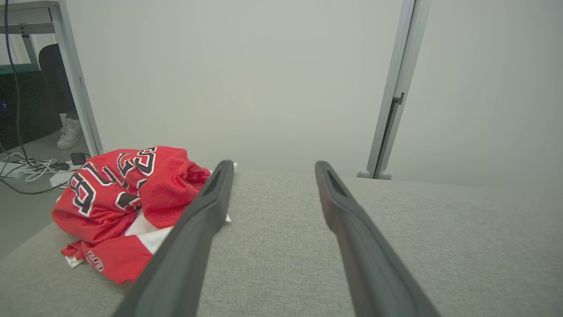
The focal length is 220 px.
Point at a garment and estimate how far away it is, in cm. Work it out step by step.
Location: (126, 179)
Edge pixels: (78, 263), (162, 146)
Span in the image = sqrt((162 - 78)^2 + (263 - 146)^2) = 144 px
Physical span ≈ 16.5 cm
Distance from the camera = focal length * physical span / span in the image = 220 * 16.5 / 144 = 25.2 cm
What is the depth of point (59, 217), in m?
0.238
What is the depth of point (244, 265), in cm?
24.2
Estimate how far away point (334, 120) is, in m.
0.677
